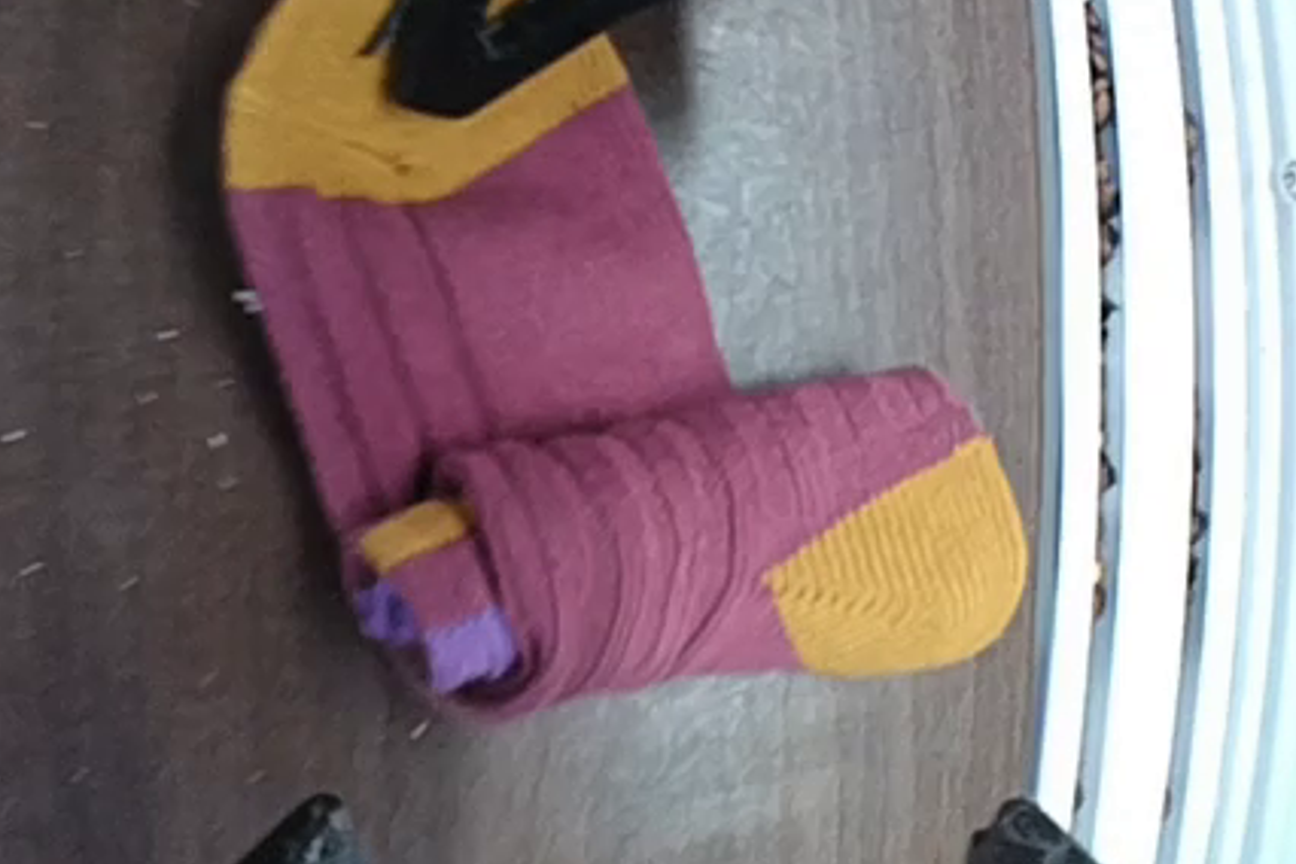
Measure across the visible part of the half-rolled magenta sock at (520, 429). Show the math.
Real span ≈ 7.8 cm
Endpoints: (353, 592), (693, 261)
Apparent span = √((693 - 353)² + (592 - 261)²) = 475 px
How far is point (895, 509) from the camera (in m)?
0.161
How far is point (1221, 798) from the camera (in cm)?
21.2
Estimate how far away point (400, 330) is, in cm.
15.2
